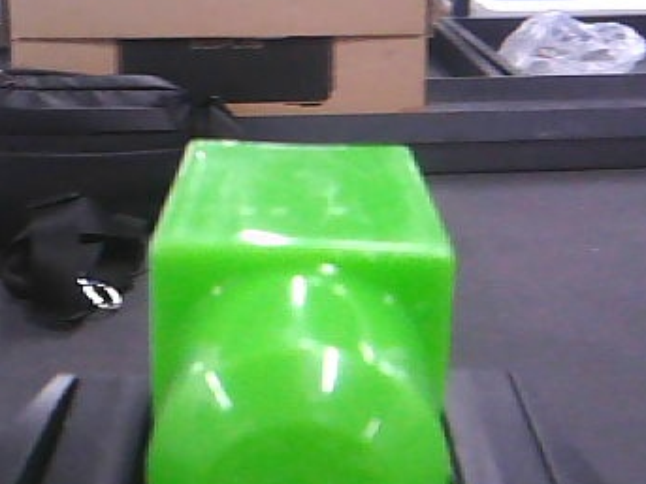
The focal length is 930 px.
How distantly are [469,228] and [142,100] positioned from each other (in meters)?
0.34

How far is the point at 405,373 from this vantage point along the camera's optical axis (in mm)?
86

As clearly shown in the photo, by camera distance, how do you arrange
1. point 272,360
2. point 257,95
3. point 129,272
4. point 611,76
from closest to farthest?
point 272,360, point 129,272, point 257,95, point 611,76

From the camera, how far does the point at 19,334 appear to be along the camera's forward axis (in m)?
0.72

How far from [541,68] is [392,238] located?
1.72 metres

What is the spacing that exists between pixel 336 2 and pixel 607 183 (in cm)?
35.8

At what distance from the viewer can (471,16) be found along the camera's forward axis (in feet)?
6.53

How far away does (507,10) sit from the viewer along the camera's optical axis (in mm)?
2086

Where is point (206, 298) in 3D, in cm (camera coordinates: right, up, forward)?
(-1.1, -0.5, 9.0)

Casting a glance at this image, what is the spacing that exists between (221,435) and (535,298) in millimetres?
739

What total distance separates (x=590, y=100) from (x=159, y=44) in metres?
0.63

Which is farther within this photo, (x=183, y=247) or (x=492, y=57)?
(x=492, y=57)

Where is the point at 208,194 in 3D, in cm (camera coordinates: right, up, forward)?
(-1.3, 0.5, 10.0)

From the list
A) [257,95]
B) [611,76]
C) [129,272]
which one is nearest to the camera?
[129,272]

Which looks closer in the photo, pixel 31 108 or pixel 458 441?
pixel 458 441

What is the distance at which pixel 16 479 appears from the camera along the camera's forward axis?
0.277 ft

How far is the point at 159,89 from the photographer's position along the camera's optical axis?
34.26 inches

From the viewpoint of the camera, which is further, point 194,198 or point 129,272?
point 129,272

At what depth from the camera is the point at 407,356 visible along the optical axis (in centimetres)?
8.8

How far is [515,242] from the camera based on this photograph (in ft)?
2.96

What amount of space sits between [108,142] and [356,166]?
76.1 centimetres

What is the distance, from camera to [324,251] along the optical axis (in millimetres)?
91

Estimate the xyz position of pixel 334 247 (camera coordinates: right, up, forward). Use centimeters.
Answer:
(0.1, -0.1, 9.2)
